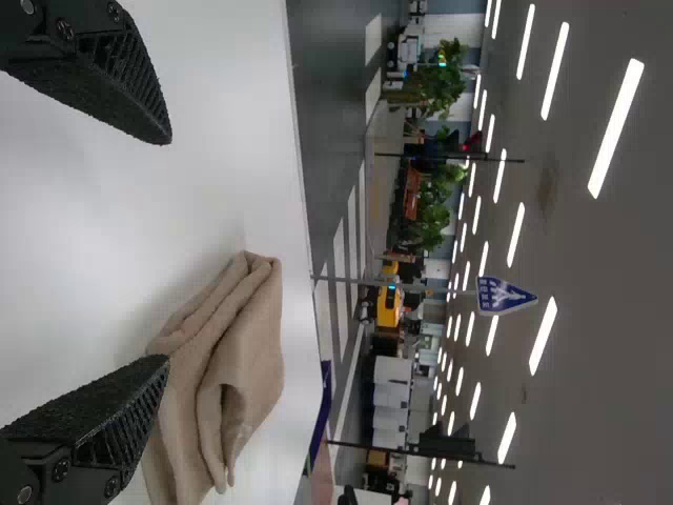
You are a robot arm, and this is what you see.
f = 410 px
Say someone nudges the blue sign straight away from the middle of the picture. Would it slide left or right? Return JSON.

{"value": "right"}

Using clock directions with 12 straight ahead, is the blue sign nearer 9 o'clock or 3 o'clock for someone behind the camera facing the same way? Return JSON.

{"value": "3 o'clock"}

